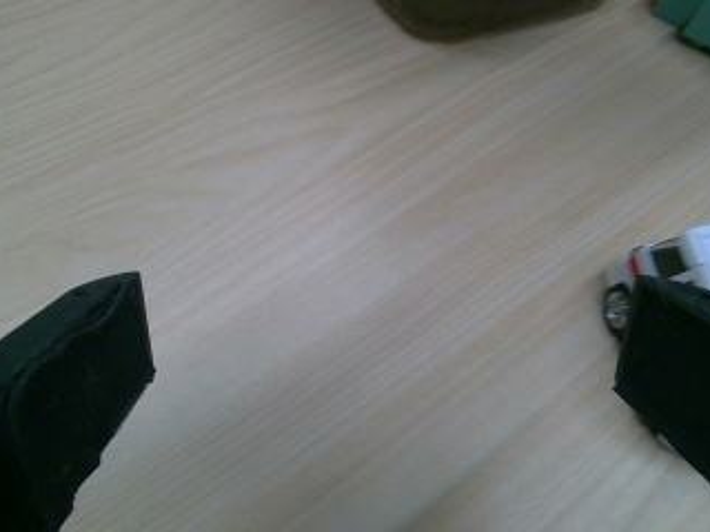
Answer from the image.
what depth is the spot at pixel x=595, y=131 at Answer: ~21.3 cm.
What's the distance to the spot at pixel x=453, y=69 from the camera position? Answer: ~23.1 cm.
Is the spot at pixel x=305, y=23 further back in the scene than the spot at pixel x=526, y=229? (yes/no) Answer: Yes.
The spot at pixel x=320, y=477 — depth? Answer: ~13.8 cm.
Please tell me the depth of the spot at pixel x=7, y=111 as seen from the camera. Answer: ~21.0 cm.
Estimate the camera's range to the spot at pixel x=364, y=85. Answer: ~22.4 cm.
